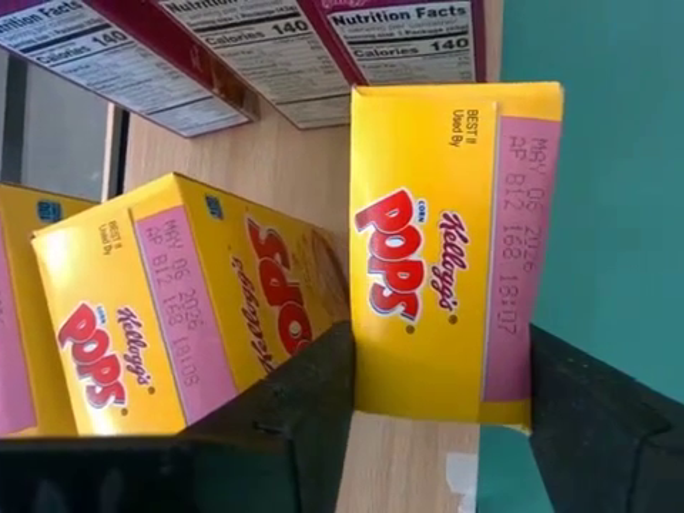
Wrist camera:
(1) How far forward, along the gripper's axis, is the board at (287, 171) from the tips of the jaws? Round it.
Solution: About 0.14 m, forward only.
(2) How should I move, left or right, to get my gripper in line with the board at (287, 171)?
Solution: left
